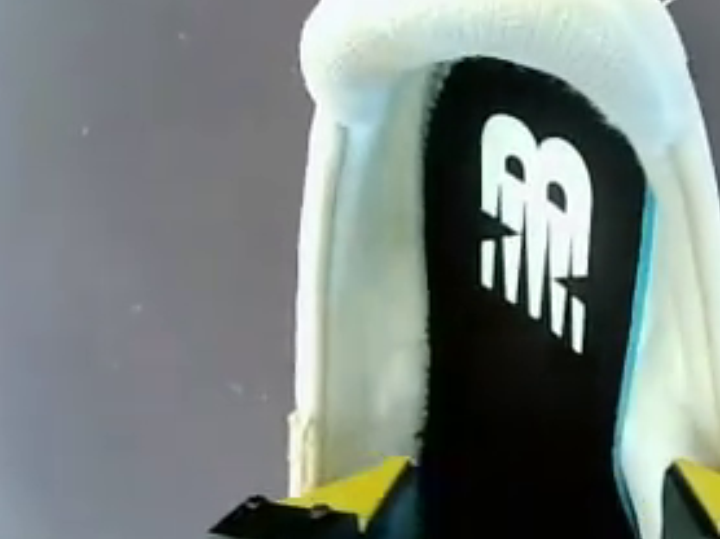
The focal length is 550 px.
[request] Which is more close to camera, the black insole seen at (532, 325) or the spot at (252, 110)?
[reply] The black insole seen at (532, 325)
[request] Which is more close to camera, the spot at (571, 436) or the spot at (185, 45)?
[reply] The spot at (571, 436)
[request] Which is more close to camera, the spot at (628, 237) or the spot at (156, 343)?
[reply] The spot at (628, 237)
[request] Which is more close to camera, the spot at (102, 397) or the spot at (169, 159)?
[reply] The spot at (169, 159)
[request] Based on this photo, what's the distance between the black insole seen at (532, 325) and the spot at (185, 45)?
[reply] ~15.6 centimeters
